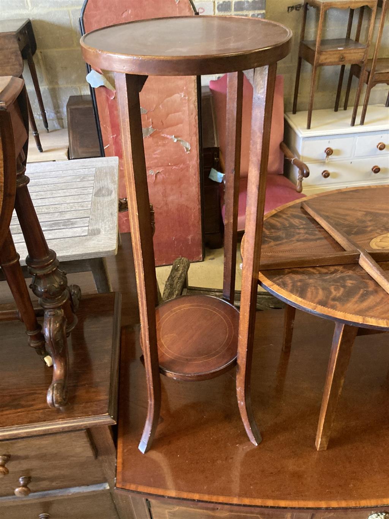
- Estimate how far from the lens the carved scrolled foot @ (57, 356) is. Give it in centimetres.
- approx. 132.9 cm
